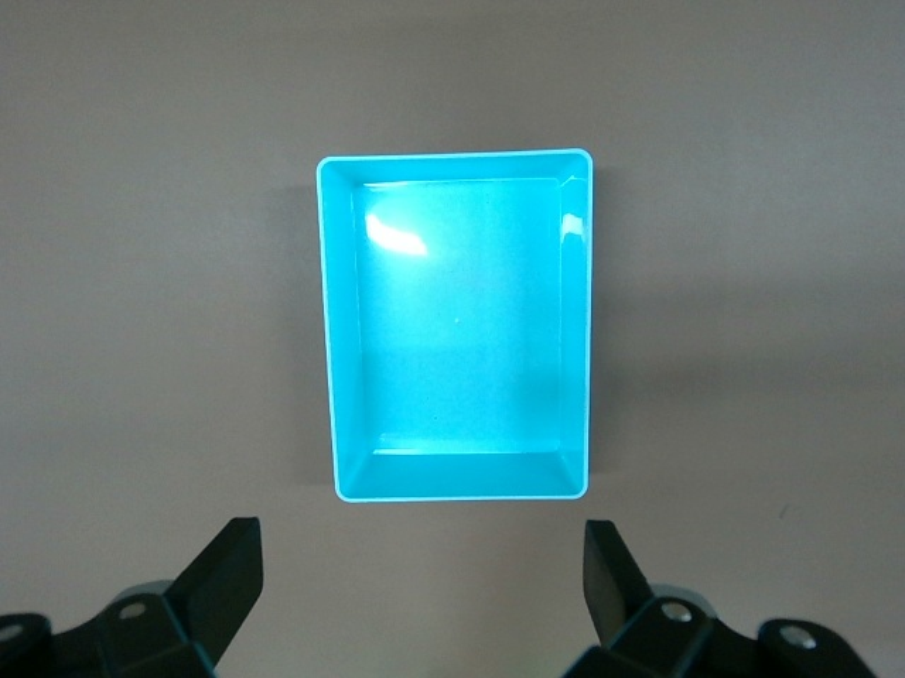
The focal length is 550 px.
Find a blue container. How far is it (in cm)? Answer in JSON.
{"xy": [457, 254], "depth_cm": 58.5}
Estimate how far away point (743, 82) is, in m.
0.55
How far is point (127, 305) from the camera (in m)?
0.60
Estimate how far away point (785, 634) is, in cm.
9.6
